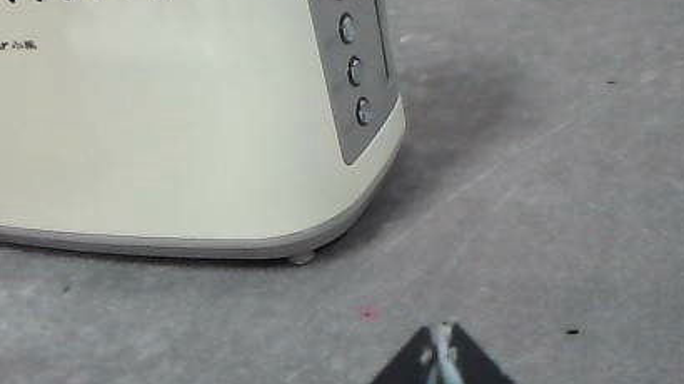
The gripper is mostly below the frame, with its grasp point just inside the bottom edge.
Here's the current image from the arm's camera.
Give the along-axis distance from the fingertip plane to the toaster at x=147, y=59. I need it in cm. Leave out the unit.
20.2
